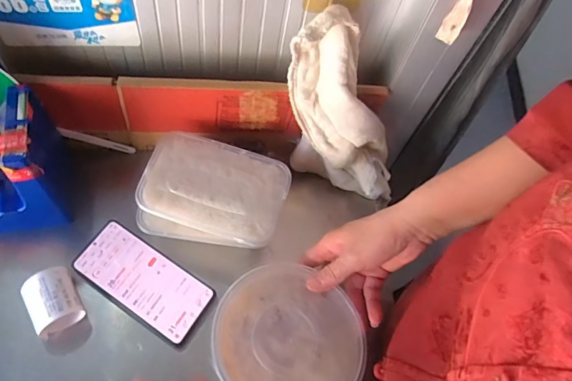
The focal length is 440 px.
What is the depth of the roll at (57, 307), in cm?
46.5
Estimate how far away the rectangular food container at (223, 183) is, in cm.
50.0
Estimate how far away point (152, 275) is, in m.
0.49
